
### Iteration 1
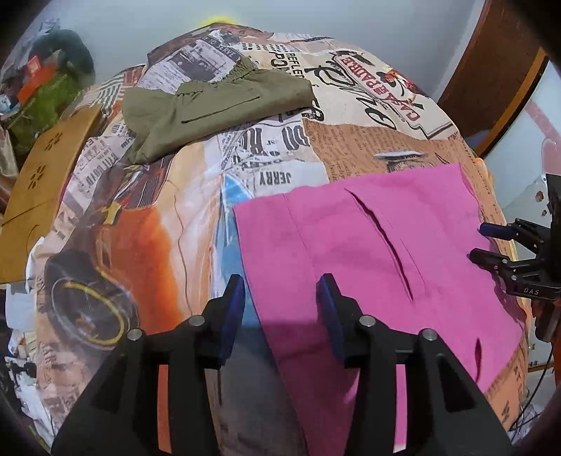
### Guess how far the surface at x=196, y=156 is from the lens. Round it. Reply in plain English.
The distance from the camera to the surface at x=196, y=156 is 25 cm.

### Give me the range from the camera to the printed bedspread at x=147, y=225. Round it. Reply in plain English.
The camera depth at the printed bedspread at x=147, y=225 is 19 cm.

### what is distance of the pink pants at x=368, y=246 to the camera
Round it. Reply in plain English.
The pink pants at x=368, y=246 appear at a camera distance of 14 cm.

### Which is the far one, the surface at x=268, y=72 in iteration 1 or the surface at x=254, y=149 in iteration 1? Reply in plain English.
Between the surface at x=268, y=72 in iteration 1 and the surface at x=254, y=149 in iteration 1, the greater distance from the camera belongs to the surface at x=268, y=72 in iteration 1.


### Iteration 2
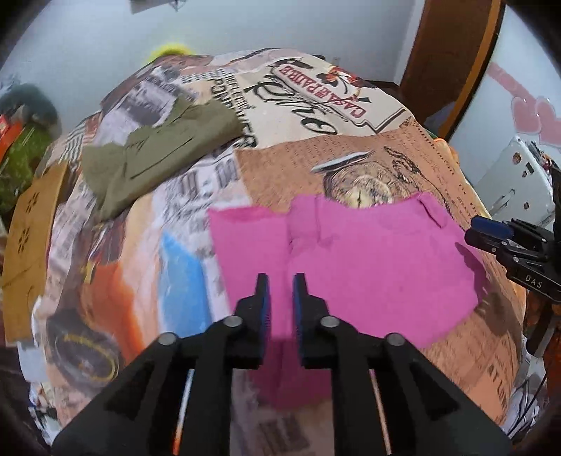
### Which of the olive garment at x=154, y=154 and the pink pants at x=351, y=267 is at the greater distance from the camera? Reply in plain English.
When the olive garment at x=154, y=154 and the pink pants at x=351, y=267 are compared by camera distance, the farther is the olive garment.

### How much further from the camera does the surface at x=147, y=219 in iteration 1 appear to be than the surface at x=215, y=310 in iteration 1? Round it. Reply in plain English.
Subtracting the depth of the surface at x=215, y=310 in iteration 1 from that of the surface at x=147, y=219 in iteration 1 gives 11 cm.

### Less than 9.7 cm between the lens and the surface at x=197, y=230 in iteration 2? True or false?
False

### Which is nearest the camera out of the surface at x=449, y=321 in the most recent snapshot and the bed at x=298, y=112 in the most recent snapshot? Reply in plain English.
Of the surface at x=449, y=321 in the most recent snapshot and the bed at x=298, y=112 in the most recent snapshot, the lower depth value goes to the surface at x=449, y=321 in the most recent snapshot.

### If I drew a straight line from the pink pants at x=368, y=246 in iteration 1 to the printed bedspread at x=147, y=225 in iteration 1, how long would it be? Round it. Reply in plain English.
Straight-line distance, the pink pants at x=368, y=246 in iteration 1 to the printed bedspread at x=147, y=225 in iteration 1: 20 cm.

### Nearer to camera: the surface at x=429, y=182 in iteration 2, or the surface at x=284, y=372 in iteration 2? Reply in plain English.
Between the surface at x=429, y=182 in iteration 2 and the surface at x=284, y=372 in iteration 2, the lens is nearest to the surface at x=284, y=372 in iteration 2.

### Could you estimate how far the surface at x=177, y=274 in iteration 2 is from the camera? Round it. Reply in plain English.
The surface at x=177, y=274 in iteration 2 is at a depth of 18 cm.

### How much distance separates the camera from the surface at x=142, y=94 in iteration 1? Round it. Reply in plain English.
Looking through the camera, the surface at x=142, y=94 in iteration 1 is about 28 cm away.

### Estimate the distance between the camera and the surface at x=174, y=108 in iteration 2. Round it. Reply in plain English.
The depth of the surface at x=174, y=108 in iteration 2 is 34 cm.

